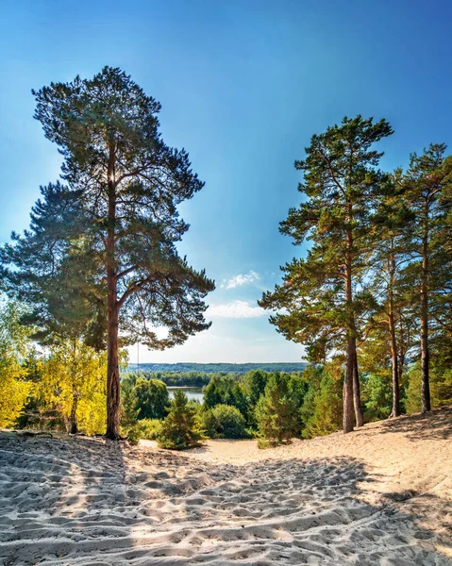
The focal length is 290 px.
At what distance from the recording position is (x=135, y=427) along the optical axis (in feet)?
82.8

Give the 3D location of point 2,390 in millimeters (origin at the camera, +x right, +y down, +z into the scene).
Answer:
(-11578, 5545, 14945)

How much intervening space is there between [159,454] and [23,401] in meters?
12.0

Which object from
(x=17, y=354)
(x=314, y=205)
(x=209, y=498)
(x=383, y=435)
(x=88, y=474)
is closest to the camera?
(x=209, y=498)

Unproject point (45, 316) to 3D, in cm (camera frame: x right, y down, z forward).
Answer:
(-553, 103, 886)

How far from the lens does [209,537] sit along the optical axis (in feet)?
9.14

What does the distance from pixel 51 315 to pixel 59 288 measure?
118 centimetres

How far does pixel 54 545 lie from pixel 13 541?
0.35 meters

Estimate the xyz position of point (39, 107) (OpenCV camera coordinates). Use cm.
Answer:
(-570, -537, 881)

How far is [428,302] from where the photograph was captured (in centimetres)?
1276

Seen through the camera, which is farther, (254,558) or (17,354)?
(17,354)

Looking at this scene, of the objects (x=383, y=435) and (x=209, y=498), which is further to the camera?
(x=383, y=435)

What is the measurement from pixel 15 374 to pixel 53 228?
11417 millimetres

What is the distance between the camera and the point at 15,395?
15406mm

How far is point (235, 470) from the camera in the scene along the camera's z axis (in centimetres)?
695

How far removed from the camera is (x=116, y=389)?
9.59m

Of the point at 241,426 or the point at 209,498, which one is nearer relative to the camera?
the point at 209,498

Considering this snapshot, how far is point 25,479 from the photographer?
428 cm

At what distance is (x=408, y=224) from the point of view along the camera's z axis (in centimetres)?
1160

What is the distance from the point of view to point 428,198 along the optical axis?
12922mm

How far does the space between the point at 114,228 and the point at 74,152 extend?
2.50 m

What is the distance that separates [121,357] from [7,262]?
8471 mm

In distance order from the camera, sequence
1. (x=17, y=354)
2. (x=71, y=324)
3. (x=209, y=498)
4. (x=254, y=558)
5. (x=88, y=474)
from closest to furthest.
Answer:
(x=254, y=558)
(x=209, y=498)
(x=88, y=474)
(x=71, y=324)
(x=17, y=354)
